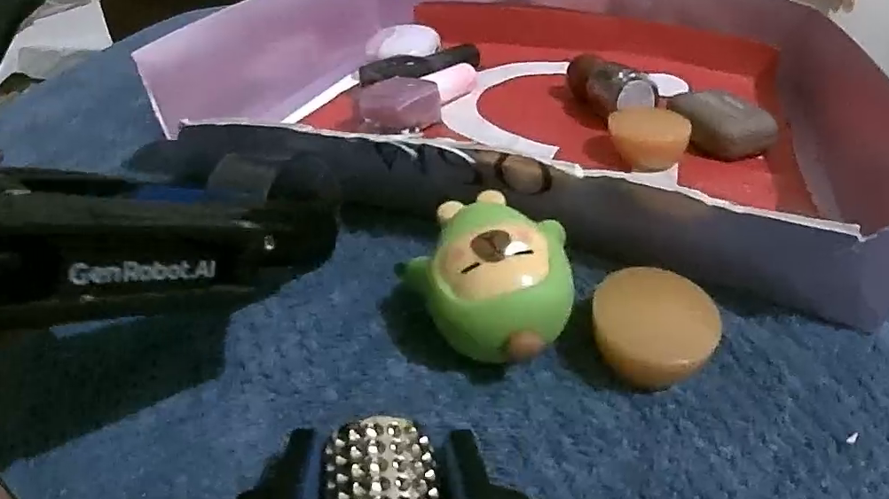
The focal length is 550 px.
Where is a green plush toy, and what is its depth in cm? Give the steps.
Location: (499, 287)
Edge pixels: (438, 245), (567, 322)
Span in the image = √((567 - 438)² + (322 - 245)²) = 150 px
Physical span ≈ 3.9 cm
Distance from the camera = focal length × physical span / span in the image = 550 × 3.9 / 150 = 14.3 cm
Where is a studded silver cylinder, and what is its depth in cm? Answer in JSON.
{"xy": [380, 475], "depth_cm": 10.5}
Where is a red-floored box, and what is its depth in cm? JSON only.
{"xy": [819, 227], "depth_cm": 11.3}
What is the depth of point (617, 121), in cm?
21.1
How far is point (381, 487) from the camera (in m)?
0.103
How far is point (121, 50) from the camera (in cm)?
55.2
